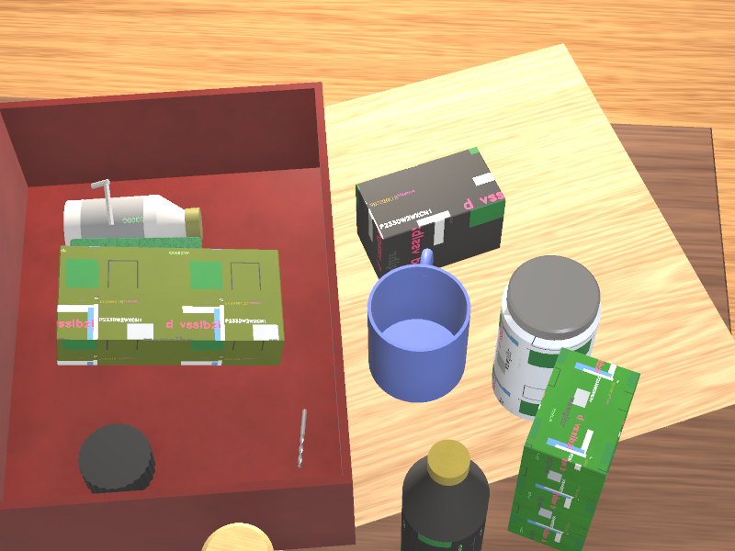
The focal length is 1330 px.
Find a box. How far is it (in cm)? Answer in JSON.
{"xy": [571, 450], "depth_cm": 96.7}
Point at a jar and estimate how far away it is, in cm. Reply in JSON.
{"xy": [541, 327], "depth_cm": 103.4}
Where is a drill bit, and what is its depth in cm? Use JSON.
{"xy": [302, 436], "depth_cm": 114.6}
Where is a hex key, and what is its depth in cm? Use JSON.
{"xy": [107, 198], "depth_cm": 120.6}
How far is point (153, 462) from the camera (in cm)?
112.9
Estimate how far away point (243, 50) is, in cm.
233.9
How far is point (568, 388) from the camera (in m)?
0.99
